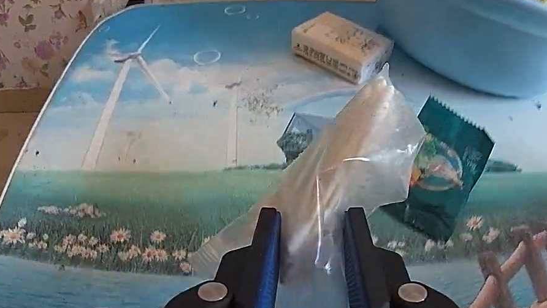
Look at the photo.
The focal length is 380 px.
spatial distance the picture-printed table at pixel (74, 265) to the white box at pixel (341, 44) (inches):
8.5
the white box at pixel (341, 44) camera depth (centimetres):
26.1
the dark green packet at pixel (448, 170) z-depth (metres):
0.196
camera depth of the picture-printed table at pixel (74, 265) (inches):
5.8
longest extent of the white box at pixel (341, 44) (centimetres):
6.9
